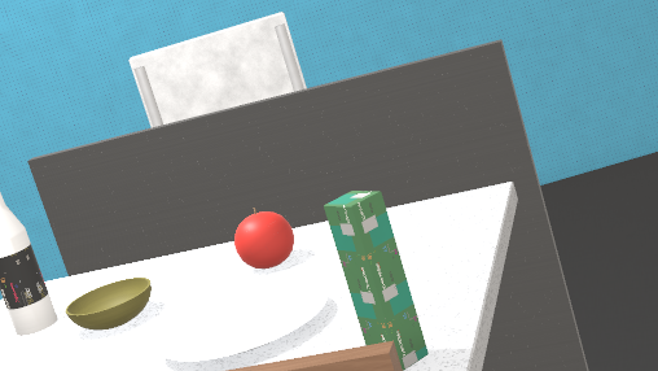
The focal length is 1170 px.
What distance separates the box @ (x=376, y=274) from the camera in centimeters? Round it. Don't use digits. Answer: One hundred twelve centimetres.
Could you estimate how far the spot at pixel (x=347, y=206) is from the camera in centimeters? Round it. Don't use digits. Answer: One hundred ten centimetres.
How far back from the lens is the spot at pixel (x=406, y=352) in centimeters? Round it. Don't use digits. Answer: One hundred fourteen centimetres.
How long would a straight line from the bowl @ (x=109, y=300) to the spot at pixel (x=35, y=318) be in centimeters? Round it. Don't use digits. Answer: Eleven centimetres.
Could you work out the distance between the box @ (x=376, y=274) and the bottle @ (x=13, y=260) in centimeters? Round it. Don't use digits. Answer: Sixty-seven centimetres.
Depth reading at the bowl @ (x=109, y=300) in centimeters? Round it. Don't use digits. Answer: One hundred sixty centimetres.
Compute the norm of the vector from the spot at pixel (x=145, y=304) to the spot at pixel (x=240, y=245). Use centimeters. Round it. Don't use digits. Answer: Fifteen centimetres.
